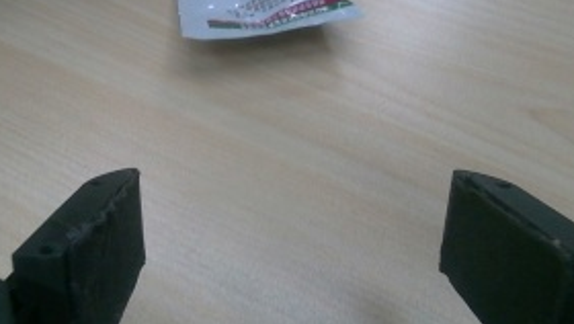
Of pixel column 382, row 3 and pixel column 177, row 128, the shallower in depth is pixel column 177, row 128.
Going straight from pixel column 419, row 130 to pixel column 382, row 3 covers seven centimetres.
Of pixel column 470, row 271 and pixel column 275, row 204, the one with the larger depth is pixel column 275, row 204.
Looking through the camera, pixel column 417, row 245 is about fourteen centimetres away.
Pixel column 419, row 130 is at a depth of sixteen centimetres.
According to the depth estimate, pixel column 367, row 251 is fourteen centimetres from the camera.
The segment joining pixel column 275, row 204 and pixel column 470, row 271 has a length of seven centimetres.
